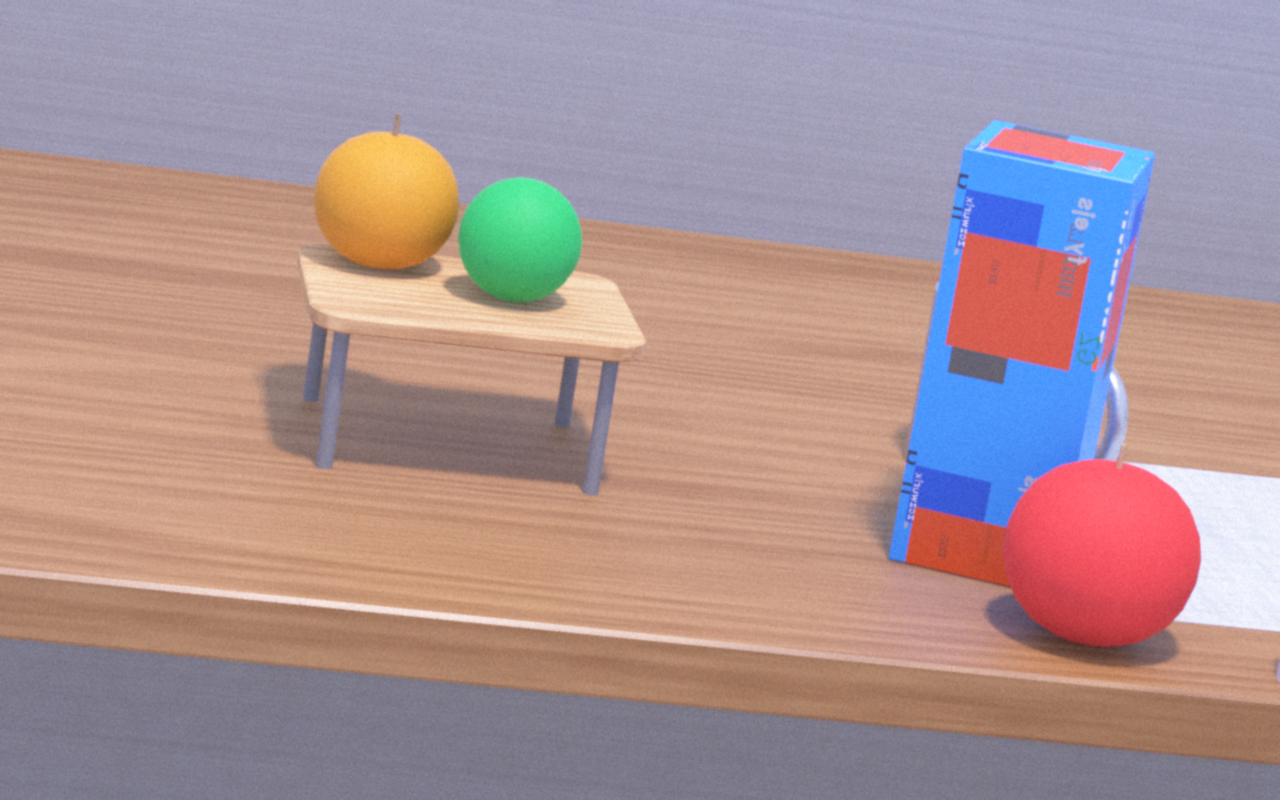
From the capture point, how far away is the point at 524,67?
6.740 ft

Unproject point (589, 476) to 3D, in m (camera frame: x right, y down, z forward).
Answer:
(-0.023, 0.035, 1.569)

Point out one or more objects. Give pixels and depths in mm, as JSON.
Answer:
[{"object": "ball", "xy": [520, 240], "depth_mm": 1554}]

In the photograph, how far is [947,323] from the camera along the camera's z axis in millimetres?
1514

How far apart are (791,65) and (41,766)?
635 mm

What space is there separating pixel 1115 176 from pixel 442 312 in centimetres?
30.5

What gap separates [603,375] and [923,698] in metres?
0.228

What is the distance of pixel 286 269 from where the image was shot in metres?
1.868

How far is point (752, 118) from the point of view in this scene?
2080 mm

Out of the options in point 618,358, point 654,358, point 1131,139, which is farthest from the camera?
point 1131,139

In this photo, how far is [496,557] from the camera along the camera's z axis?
146.9 centimetres

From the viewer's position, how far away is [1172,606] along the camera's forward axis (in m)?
1.452

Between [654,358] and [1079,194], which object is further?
[654,358]

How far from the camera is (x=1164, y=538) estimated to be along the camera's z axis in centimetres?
144.1

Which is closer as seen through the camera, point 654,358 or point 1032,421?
point 1032,421

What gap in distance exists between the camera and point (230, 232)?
75.80 inches

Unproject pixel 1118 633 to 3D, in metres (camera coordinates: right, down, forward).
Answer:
(0.201, 0.098, 1.451)

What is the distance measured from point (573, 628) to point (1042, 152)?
30.4 centimetres
